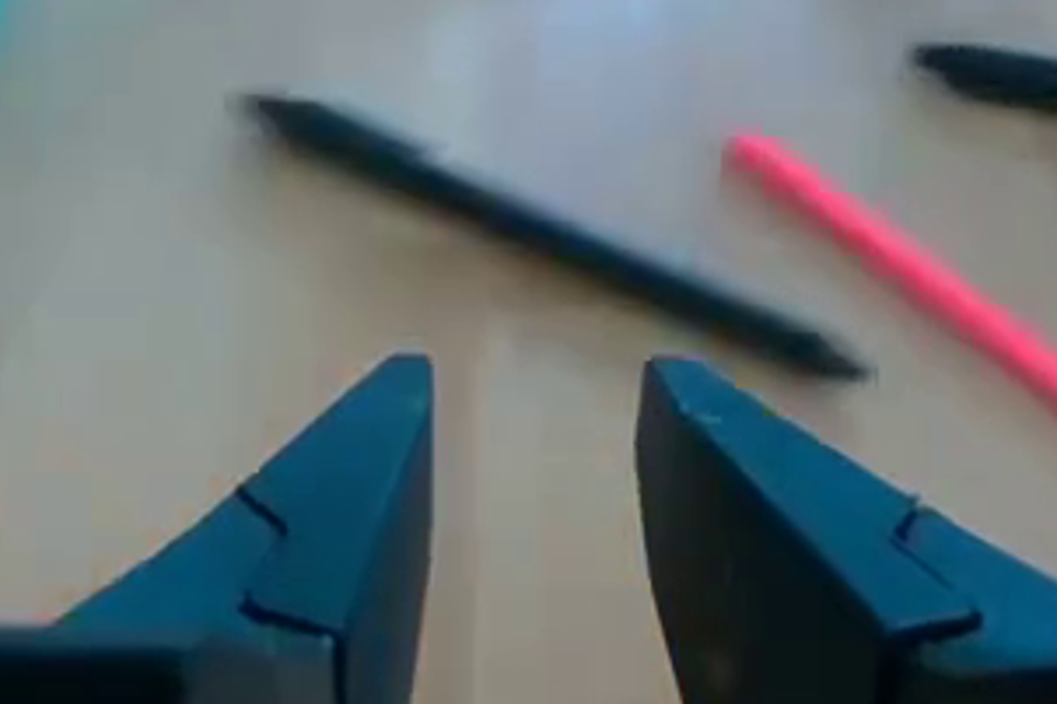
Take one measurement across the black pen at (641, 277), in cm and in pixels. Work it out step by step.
Physical span: about 13.4 cm
Endpoints: (252, 96), (854, 377)
Apparent span = sqrt((854 - 252)^2 + (377 - 96)^2) = 664 px
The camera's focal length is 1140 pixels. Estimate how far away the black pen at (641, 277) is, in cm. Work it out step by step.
Depth = focal length * physical span / apparent span = 1140 * 13.4 / 664 = 23.0 cm
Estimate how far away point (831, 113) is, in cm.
25.4
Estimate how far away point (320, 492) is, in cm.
7.5
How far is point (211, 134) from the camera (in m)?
0.235
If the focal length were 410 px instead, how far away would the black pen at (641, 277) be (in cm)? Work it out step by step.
Depth = focal length * physical span / apparent span = 410 * 13.4 / 664 = 8.3 cm
